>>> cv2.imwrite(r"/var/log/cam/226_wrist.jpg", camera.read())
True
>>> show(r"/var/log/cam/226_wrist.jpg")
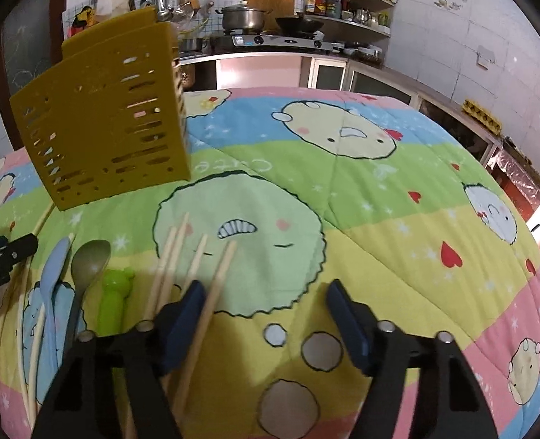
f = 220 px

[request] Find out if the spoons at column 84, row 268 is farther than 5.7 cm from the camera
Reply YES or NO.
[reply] YES
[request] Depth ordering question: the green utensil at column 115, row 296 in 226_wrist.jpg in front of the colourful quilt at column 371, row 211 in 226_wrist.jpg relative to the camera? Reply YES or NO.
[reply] YES
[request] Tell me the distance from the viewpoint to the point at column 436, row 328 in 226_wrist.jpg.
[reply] 9.9 cm
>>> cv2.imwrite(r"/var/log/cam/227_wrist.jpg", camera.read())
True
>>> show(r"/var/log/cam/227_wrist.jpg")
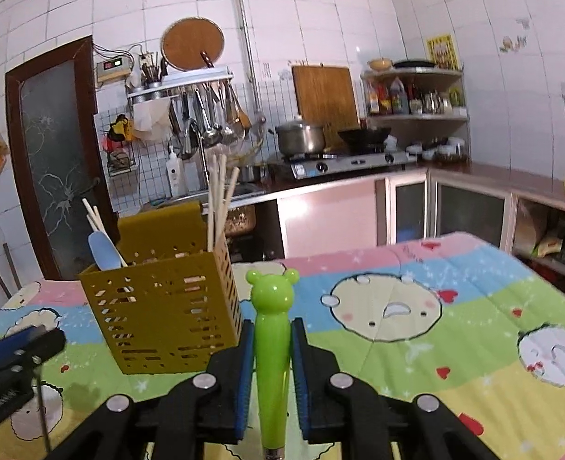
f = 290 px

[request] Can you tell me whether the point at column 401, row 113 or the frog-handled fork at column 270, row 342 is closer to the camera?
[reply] The frog-handled fork at column 270, row 342
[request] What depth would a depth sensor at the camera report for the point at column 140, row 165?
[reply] 143.6 cm
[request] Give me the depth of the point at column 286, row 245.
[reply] 124.7 cm
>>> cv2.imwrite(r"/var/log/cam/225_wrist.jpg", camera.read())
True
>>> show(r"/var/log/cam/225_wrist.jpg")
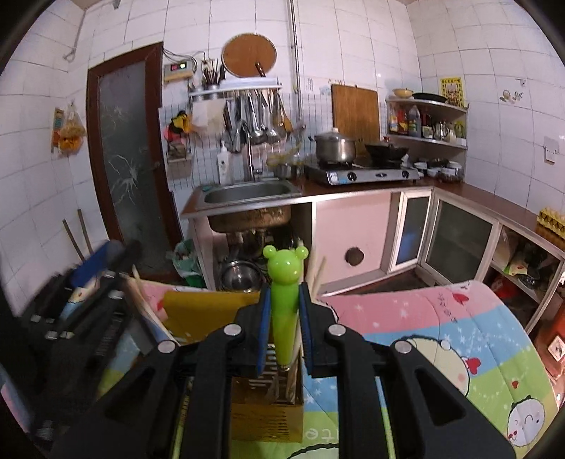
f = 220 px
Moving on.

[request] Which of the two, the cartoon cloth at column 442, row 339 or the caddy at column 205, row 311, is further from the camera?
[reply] The cartoon cloth
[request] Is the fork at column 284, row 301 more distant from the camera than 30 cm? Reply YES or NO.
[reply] NO
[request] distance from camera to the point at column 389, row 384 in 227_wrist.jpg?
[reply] 21.4 cm
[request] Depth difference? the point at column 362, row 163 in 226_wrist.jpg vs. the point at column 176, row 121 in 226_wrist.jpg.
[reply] 5.8 cm
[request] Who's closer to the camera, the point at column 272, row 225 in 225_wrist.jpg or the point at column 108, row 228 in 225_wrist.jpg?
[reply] The point at column 272, row 225 in 225_wrist.jpg
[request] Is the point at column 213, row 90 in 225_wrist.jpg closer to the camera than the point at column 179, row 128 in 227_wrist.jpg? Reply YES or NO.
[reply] YES
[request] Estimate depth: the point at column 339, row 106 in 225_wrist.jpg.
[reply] 137.4 cm
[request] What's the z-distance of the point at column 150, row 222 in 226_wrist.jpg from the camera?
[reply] 14.1 cm
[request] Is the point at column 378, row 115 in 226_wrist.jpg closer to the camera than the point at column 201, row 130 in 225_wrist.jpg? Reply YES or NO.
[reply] YES
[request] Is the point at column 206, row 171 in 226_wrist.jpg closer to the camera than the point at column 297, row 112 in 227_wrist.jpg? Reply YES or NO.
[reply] YES
